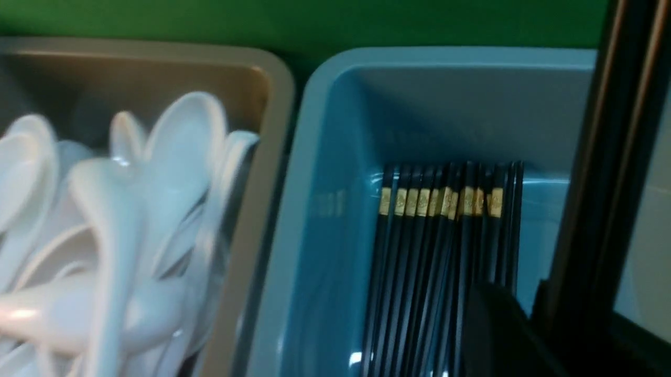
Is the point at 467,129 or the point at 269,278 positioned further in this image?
the point at 467,129

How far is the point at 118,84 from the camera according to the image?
28.4 cm

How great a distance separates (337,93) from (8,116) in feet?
0.690

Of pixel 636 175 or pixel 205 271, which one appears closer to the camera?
pixel 636 175

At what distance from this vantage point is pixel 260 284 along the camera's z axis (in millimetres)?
212

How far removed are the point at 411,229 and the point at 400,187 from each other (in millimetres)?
28

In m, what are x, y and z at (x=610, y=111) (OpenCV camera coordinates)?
(0.045, -0.014, 0.080)

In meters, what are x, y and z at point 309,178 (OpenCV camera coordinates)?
(-0.017, -0.009, 0.229)

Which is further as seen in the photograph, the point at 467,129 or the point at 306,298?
the point at 467,129

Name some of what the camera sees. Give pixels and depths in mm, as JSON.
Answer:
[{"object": "chopsticks", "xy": [603, 157], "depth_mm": 83}]

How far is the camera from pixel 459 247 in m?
0.282

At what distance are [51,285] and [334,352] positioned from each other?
138mm

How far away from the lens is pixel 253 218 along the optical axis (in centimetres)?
22.0

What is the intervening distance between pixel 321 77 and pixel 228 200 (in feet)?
0.267

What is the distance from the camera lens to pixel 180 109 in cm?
25.4

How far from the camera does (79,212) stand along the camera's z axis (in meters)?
0.238

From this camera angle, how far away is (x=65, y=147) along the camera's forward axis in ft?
0.856

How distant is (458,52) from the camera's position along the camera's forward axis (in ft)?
0.822
